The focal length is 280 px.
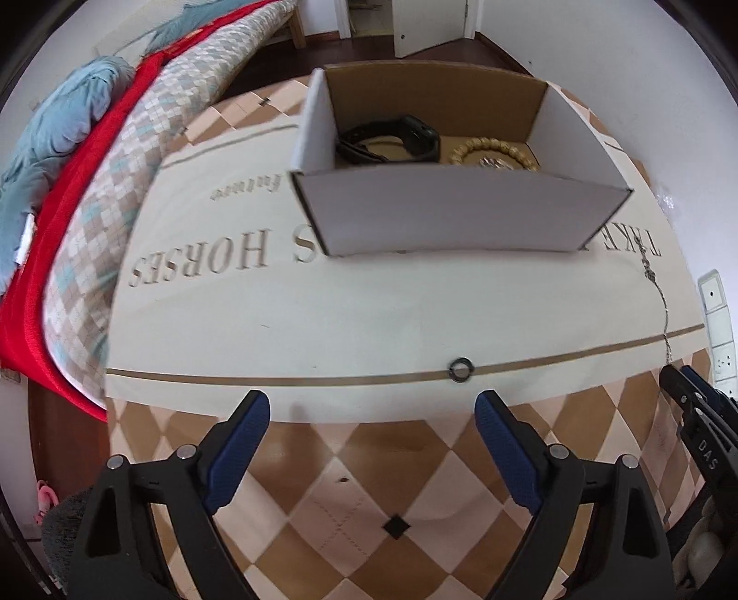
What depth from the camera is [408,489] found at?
12.6 cm

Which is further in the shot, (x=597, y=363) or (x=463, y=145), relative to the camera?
(x=463, y=145)

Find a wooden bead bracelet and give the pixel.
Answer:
(491, 155)

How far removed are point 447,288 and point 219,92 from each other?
2.091 ft

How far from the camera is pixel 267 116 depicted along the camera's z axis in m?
0.23

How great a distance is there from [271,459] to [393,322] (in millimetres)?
103

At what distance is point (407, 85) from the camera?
0.507ft

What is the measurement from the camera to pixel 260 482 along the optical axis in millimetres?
130

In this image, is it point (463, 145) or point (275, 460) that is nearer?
point (275, 460)

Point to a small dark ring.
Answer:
(460, 368)

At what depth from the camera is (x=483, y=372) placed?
14.2cm

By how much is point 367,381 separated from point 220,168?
0.23 meters

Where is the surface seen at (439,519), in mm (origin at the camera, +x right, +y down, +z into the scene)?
(36, 110, 118)

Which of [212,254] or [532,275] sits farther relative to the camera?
[212,254]

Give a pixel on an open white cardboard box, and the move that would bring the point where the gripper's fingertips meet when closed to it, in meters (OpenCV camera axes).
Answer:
(461, 213), offset (0.045, -0.084, -0.002)

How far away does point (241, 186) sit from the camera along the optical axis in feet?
0.65

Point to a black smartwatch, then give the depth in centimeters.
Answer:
[392, 139], 19.8 centimeters

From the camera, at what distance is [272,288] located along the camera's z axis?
0.17 meters

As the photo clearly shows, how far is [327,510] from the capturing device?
124 millimetres

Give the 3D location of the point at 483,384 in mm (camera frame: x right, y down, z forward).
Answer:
(60, 38, 140)

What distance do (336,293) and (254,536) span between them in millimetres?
158
